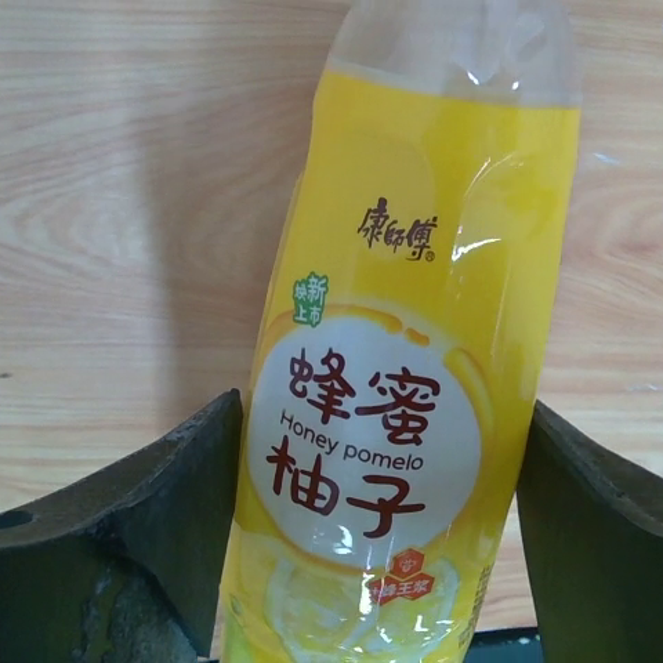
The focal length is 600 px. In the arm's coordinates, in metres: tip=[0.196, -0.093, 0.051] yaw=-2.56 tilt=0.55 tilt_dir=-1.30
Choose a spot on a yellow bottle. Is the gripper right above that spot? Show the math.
Yellow bottle: at (405, 330)
Spot straight below the gripper: (379, 406)
Error right in the picture ~ -0.002 m
Error up in the picture ~ 0.032 m
Picture right, in the arm's axes = (cos(yaw), sin(yaw)) = (cos(-2.56), sin(-2.56)) = (-0.836, -0.549)
Picture up, in the arm's axes = (-sin(yaw), cos(yaw)) = (0.549, -0.836)
Move = error right * picture right + error up * picture up = -0.002 * (-0.836, -0.549) + 0.032 * (0.549, -0.836) = (0.019, -0.026) m
Goal = tip + move = (0.196, -0.093) + (0.019, -0.026) = (0.215, -0.119) m
Distance to move = sqrt(0.019**2 + (-0.026)**2) = 0.032 m
Lined up (within 0.02 m)? 0.032 >= 0.02, so no
